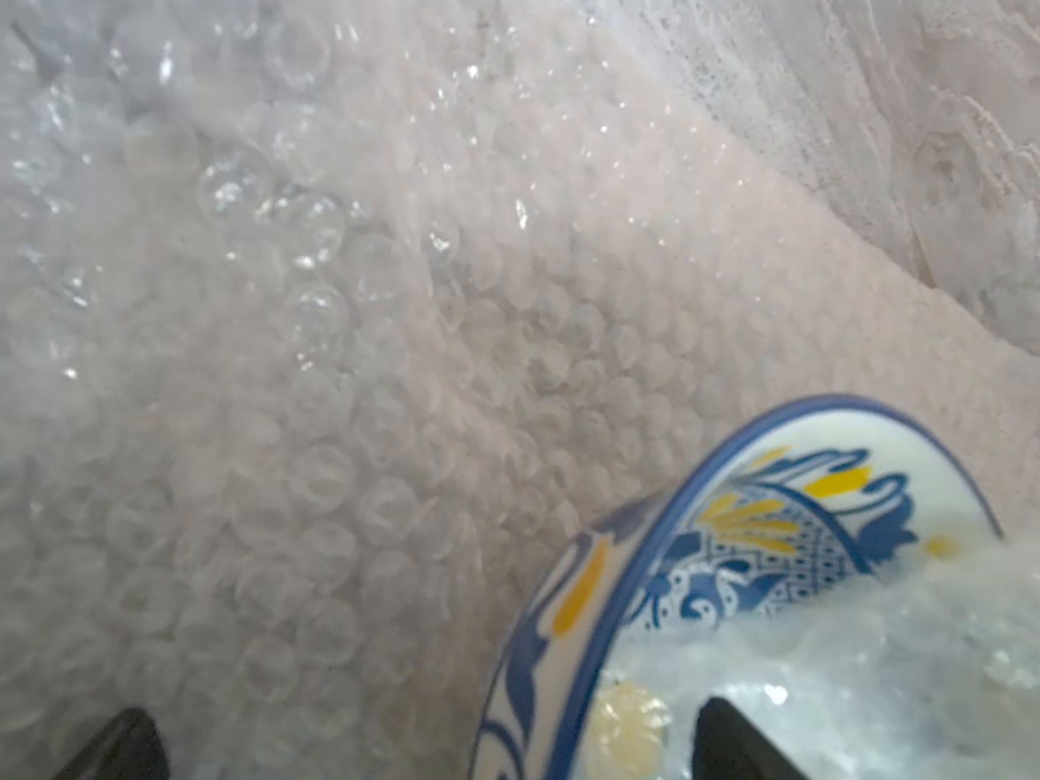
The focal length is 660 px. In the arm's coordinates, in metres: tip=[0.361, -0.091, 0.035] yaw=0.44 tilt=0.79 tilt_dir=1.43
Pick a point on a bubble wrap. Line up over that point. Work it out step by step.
Bubble wrap: at (215, 369)
Going straight down, the gripper lands at: (426, 733)
Gap right in the picture ≈ -0.028 m
Gap up in the picture ≈ 0.051 m
Picture right, in the arm's axes = (cos(yaw), sin(yaw)) = (cos(0.44), sin(0.44)) = (0.905, 0.426)
Picture up, in the arm's axes = (-sin(yaw), cos(yaw)) = (-0.426, 0.905)
Move = gap right · picture right + gap up · picture up = -0.028 · (0.905, 0.426) + 0.051 · (-0.426, 0.905) = (-0.047, 0.034) m
New position = tip + move = (0.361, -0.091) + (-0.047, 0.034) = (0.314, -0.057) m
Distance to move = √((-0.047)² + 0.034²) = 0.058 m
Lined up before moving (within 0.02 m)? 0.058 ≥ 0.02, so no
